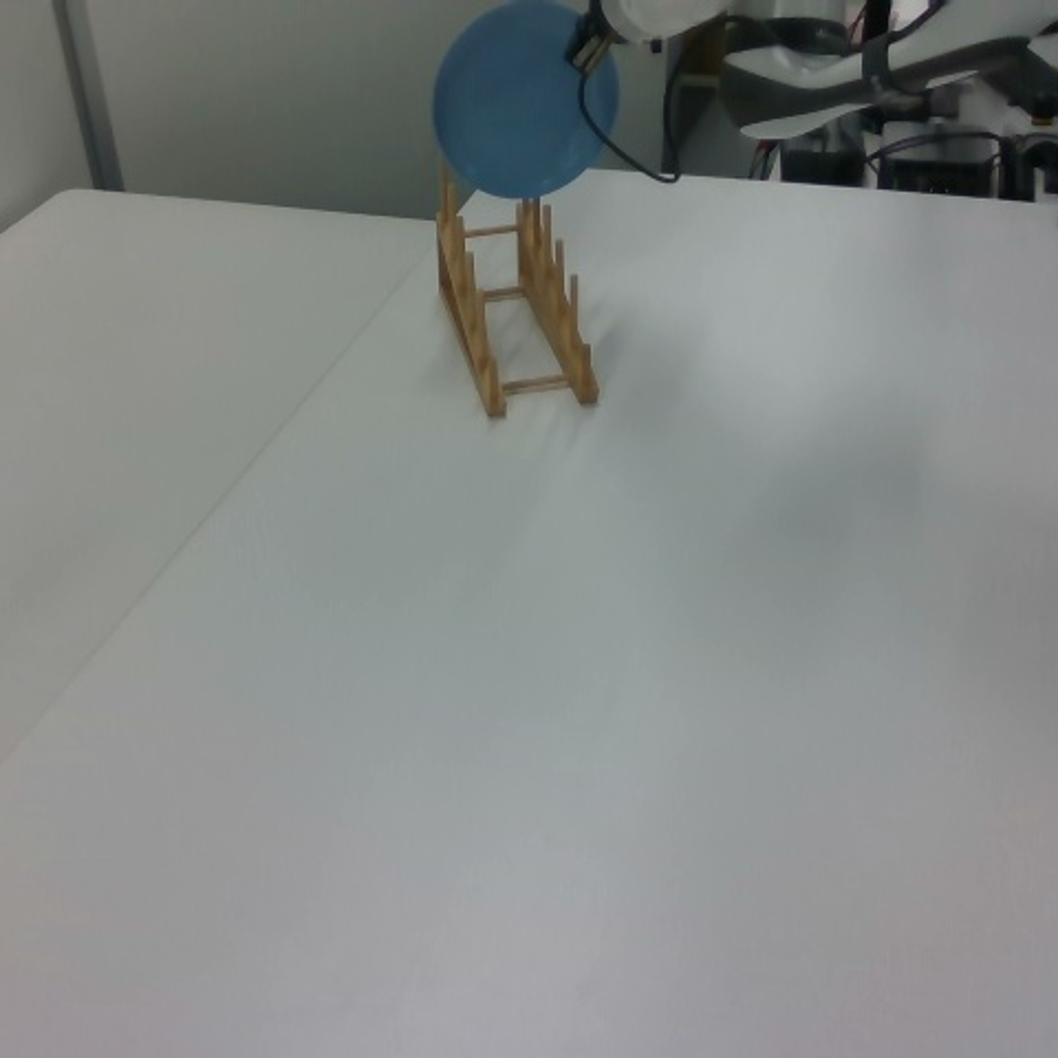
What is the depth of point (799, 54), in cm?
108.3
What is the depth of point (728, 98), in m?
1.121
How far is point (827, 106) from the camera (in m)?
1.077
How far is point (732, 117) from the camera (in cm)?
113.5
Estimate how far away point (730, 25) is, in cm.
111.6
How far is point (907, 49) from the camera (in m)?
1.005
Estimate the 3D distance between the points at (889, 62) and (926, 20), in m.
0.041
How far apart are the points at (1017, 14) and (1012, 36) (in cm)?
2.1
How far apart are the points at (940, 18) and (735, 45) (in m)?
0.181
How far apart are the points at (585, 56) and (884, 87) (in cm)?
34.2
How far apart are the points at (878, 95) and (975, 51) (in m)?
0.088
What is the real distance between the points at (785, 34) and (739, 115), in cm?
7.2
